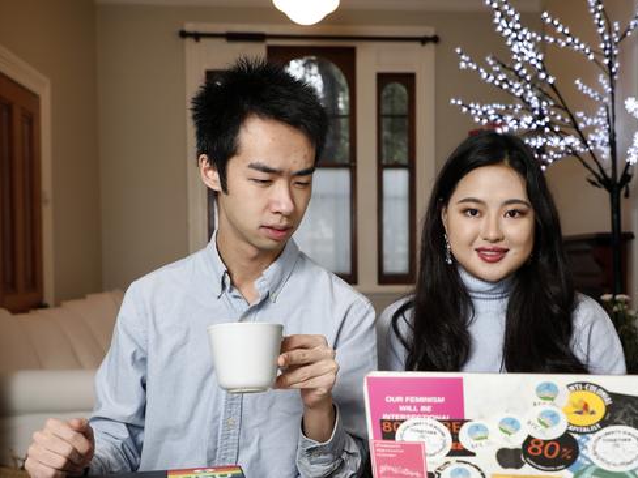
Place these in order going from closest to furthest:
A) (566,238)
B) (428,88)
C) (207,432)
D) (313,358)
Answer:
1. (313,358)
2. (207,432)
3. (566,238)
4. (428,88)

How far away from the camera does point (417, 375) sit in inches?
31.6

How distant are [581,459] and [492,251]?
713 mm

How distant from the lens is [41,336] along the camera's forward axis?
3302 mm

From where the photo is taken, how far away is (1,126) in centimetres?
388

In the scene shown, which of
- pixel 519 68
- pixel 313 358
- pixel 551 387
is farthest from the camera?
pixel 519 68

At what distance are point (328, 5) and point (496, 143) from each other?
8.46 ft

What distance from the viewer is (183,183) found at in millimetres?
6099

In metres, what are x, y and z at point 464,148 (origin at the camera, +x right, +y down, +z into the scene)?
(0.29, -0.18, 1.55)

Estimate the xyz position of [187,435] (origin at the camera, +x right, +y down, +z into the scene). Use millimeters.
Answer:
(-223, 334, 1364)

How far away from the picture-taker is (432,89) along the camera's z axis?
610cm

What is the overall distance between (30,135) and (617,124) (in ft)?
10.2

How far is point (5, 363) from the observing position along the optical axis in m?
2.96

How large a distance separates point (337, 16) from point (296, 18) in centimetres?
221

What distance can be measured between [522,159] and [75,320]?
2.85 m

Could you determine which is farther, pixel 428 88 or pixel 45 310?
pixel 428 88

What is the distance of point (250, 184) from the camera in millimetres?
1302

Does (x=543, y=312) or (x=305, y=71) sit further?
(x=305, y=71)

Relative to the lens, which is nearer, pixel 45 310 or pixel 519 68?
pixel 519 68

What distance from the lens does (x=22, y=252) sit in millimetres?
4105

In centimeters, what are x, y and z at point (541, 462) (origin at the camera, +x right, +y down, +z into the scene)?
(23, 23, 80)

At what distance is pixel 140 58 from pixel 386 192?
6.94 feet

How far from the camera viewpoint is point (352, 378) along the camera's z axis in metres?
1.37
